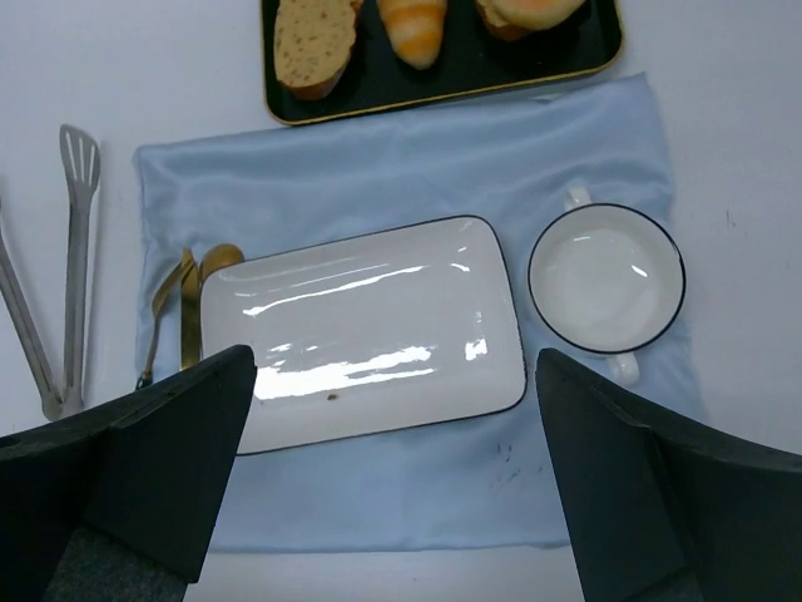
To place a cup beside the white cup at (605,266) on the side away from the bread at (316,30), should it go left or right of the white cup at (605,266) in the image?
Answer: right
To line up the gripper with the bread at (316,30), which way, left or right, should the gripper be moved in the camera's view?
Answer: left
Trimming the image upward from its lower edge, which of the white cup at (605,266) or the bread at (316,30) is the first to be trimmed off?
Answer: the white cup
To group a napkin with the white cup at (605,266), which side of the photo, right or left, should it be placed on?
Answer: right
